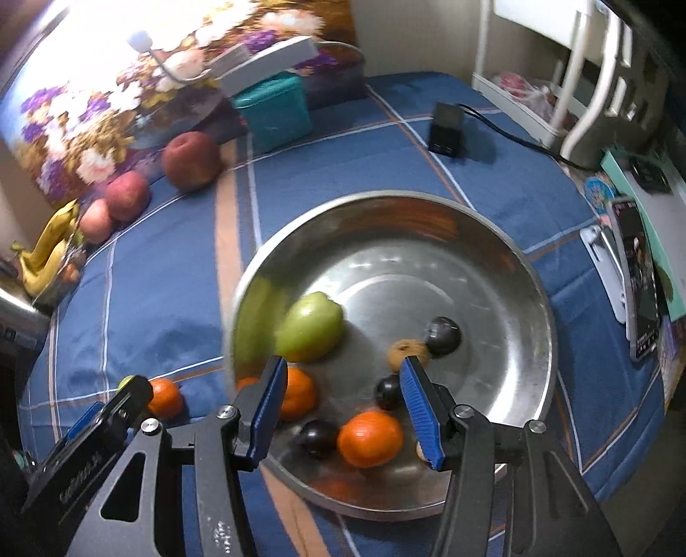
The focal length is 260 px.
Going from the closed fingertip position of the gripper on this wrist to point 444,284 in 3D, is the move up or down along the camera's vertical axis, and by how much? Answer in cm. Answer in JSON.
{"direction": "up", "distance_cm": 4.5}

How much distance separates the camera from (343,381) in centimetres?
18.2

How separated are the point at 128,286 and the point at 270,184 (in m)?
0.213

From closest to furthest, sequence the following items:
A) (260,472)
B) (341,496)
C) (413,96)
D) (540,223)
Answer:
1. (341,496)
2. (260,472)
3. (540,223)
4. (413,96)

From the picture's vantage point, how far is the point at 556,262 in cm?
18.9

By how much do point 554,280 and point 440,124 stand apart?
19.2cm

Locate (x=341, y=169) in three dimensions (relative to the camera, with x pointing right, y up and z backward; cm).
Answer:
(0.0, 13.2, -25.5)

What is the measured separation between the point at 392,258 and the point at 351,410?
12.3 cm

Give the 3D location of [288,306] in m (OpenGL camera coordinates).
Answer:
(-0.042, -0.010, -0.203)

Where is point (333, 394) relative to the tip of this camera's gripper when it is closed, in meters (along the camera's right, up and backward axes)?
(-0.007, -0.035, -0.050)

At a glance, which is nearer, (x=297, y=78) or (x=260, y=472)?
(x=260, y=472)

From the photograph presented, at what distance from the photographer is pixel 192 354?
7.91 inches

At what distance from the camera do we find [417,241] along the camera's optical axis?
8.19 inches

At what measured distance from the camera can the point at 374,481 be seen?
14.5 centimetres

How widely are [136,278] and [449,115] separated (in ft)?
1.333

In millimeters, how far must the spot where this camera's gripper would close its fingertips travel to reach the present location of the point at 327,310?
47

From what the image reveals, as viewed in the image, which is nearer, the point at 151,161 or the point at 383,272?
the point at 383,272

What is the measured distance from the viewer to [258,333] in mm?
187

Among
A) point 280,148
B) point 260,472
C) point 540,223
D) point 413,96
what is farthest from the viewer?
point 413,96

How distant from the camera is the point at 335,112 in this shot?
30.4 centimetres

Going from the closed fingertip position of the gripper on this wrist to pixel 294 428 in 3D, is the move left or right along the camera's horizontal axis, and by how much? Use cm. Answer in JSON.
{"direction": "left", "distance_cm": 3.5}

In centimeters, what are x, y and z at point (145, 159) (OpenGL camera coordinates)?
(-30.2, 20.8, -27.9)

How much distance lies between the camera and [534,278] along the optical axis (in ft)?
0.507

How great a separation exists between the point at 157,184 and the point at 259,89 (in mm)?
226

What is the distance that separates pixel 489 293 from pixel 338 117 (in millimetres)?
291

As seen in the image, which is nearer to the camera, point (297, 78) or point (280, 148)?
point (297, 78)

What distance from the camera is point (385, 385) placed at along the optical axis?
157 millimetres
